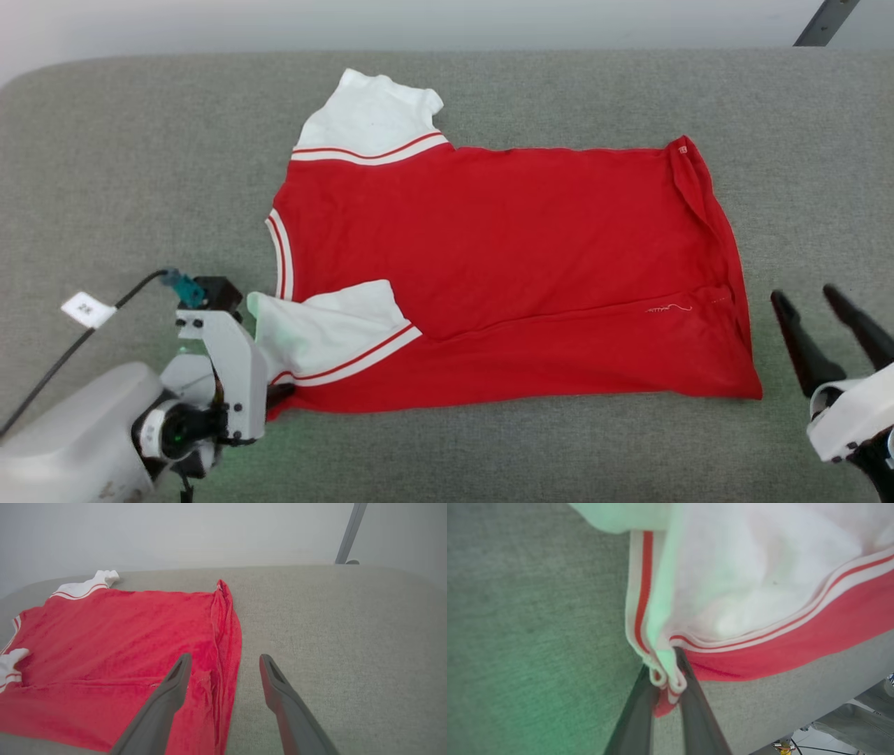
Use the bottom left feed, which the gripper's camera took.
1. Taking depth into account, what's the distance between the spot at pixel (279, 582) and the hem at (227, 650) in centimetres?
~16.7 centimeters
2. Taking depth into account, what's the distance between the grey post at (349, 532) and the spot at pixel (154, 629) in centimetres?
~54.0 centimeters
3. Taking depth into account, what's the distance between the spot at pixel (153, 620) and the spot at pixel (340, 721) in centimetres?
~25.8 centimeters
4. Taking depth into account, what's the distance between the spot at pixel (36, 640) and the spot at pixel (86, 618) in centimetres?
~8.9 centimeters
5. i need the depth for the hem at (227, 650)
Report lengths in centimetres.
~20.8 centimeters
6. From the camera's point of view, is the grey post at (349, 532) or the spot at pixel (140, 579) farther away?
the grey post at (349, 532)
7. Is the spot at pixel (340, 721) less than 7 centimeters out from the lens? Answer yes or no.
no
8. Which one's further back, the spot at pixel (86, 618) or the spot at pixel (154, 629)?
the spot at pixel (86, 618)
